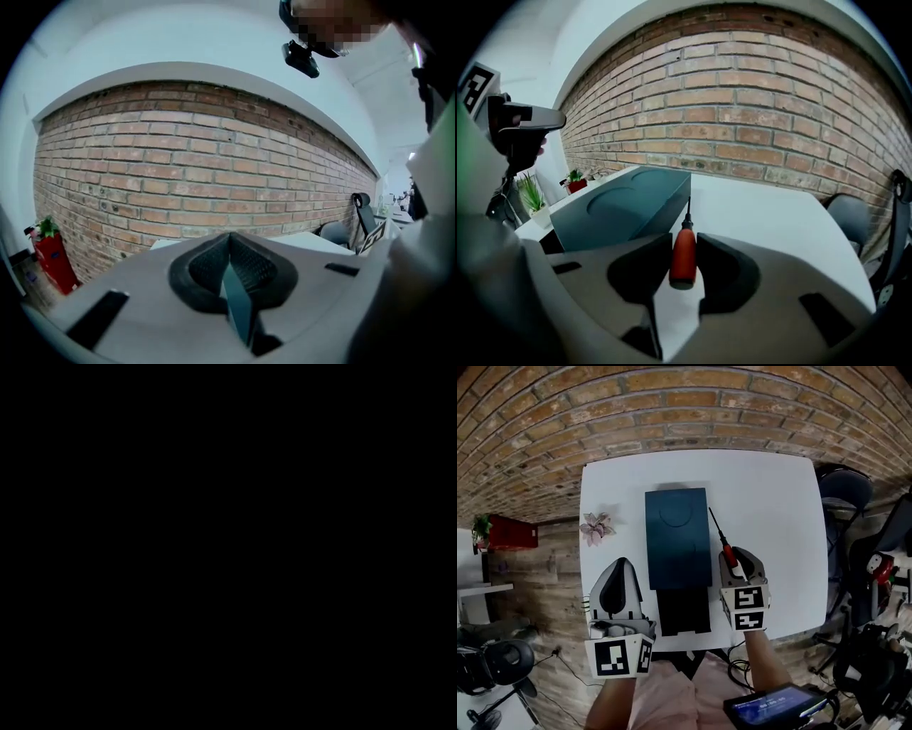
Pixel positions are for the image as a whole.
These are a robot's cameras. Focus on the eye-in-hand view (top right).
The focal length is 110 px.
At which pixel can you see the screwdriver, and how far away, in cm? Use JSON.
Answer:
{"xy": [683, 252], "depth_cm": 8.9}

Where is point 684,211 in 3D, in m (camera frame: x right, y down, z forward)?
(-0.001, 0.065, 0.223)

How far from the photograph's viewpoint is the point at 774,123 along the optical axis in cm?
24.3

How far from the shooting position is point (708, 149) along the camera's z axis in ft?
1.163

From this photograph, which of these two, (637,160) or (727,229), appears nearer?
(727,229)

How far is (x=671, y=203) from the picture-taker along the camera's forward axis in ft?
0.538

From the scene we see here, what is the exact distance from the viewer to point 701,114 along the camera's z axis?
0.316 m

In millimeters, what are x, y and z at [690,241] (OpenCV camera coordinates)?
(6, 59, 97)

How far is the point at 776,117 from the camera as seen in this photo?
0.231 metres

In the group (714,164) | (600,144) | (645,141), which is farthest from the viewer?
(600,144)

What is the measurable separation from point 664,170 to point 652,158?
237mm

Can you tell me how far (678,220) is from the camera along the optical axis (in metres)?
0.199

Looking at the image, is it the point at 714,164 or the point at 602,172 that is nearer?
the point at 602,172

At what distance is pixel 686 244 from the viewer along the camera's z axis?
95 millimetres

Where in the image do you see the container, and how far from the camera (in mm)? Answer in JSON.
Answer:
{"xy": [624, 206], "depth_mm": 131}

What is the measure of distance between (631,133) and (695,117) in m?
0.311

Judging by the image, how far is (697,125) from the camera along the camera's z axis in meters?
0.336

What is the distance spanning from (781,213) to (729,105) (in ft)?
1.078

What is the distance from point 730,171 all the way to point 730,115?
0.184 m
